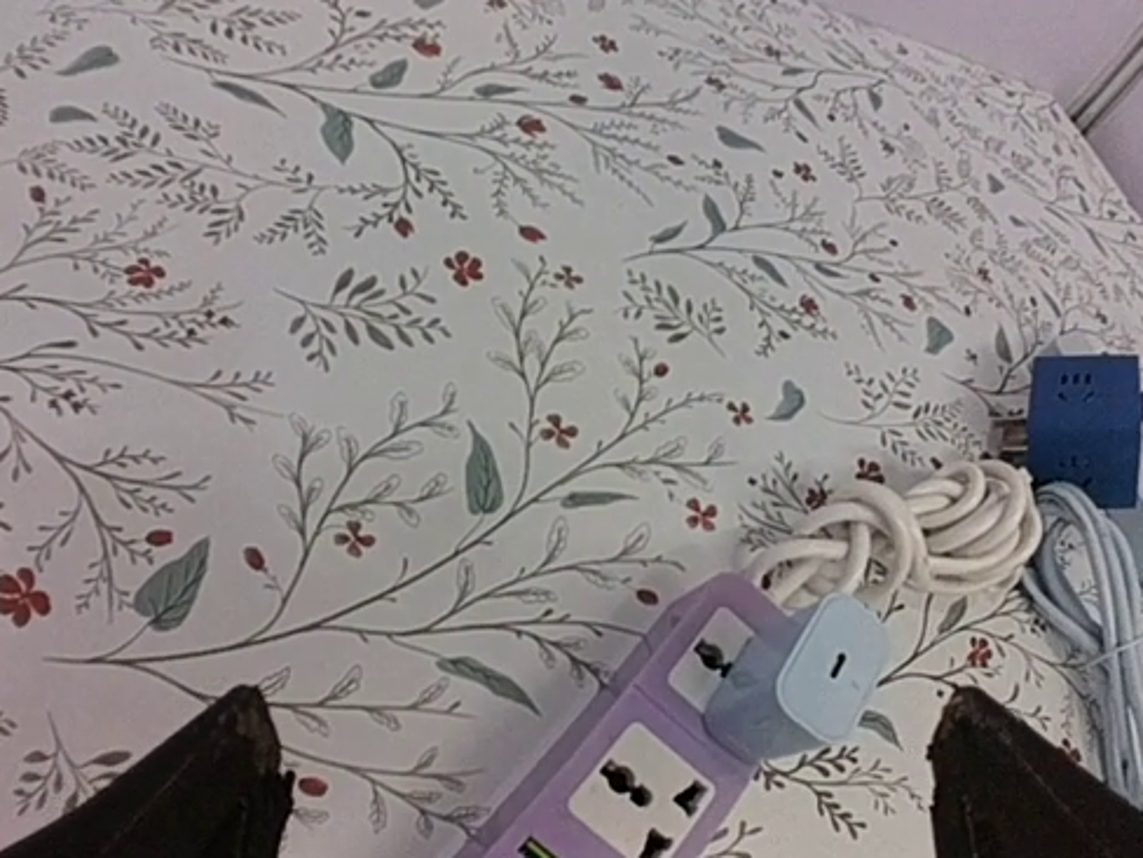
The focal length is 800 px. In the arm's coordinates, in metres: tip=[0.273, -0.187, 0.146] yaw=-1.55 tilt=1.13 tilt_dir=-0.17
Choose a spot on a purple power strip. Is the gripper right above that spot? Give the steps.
Purple power strip: at (607, 821)
Spot straight below the gripper: (413, 804)
Gap right in the picture ≈ 0.048 m
Gap up in the picture ≈ -0.003 m
Picture right, in the arm's axes = (cos(yaw), sin(yaw)) = (cos(-1.55), sin(-1.55)) = (0.021, -1.000)
Picture up, in the arm's axes = (-sin(yaw), cos(yaw)) = (1.000, 0.021)
Move = gap right * picture right + gap up * picture up = 0.048 * (0.021, -1.000) + (-0.003) * (1.000, 0.021) = (-0.002, -0.048) m
Goal = tip + move = (0.273, -0.187) + (-0.002, -0.048) = (0.271, -0.235) m
Distance to move = sqrt((-0.002)^2 + (-0.048)^2) = 0.048 m
Lined up (within 0.02 m)? 0.048 >= 0.02, so no
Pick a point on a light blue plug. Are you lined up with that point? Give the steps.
Light blue plug: at (795, 692)
Spot straight below the gripper: (413, 804)
Gap right in the picture ≈ 0.083 m
Gap up in the picture ≈ 0.027 m
Picture right, in the arm's axes = (cos(yaw), sin(yaw)) = (cos(-1.55), sin(-1.55)) = (0.021, -1.000)
Picture up, in the arm's axes = (-sin(yaw), cos(yaw)) = (1.000, 0.021)
Move = gap right * picture right + gap up * picture up = 0.083 * (0.021, -1.000) + 0.027 * (1.000, 0.021) = (0.029, -0.082) m
Goal = tip + move = (0.273, -0.187) + (0.029, -0.082) = (0.302, -0.269) m
Distance to move = sqrt(0.029^2 + (-0.082)^2) = 0.087 m
Lined up (within 0.02 m)? 0.087 >= 0.02, so no
